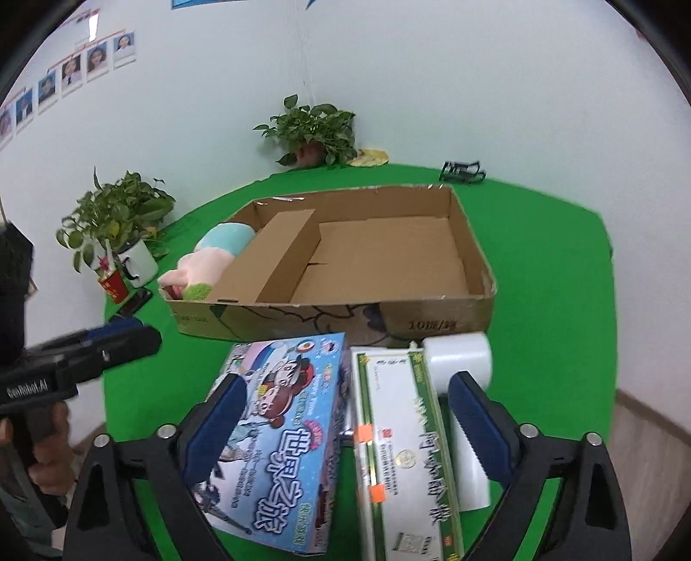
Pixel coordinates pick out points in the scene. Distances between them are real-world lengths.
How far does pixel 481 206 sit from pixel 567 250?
0.269 meters

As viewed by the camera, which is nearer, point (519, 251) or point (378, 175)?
point (519, 251)

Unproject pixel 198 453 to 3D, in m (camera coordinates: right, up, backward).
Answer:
(-0.047, -0.049, -0.065)

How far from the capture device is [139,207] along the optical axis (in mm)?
678

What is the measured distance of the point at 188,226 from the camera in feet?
2.890

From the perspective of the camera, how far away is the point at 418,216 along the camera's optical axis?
0.567 m

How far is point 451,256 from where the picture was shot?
42.7 centimetres

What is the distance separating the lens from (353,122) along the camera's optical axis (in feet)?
3.712

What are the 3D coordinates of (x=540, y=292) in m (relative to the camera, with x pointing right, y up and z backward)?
(0.307, 0.012, -0.344)

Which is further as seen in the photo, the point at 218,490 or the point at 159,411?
the point at 159,411

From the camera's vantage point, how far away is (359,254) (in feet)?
1.581

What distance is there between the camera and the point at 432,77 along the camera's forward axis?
0.728 metres

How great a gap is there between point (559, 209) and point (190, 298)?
3.093 ft

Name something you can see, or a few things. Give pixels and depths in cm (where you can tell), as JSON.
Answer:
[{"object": "white dryer", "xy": [462, 367]}, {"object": "green-edged box", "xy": [402, 449], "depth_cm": 16.2}, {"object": "puzzle box", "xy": [285, 432], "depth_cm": 16.7}]

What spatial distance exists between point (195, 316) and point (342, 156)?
111.5cm

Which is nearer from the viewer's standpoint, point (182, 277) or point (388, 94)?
point (182, 277)

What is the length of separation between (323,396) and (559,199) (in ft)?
3.131

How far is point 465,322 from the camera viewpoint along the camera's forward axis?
0.256 meters
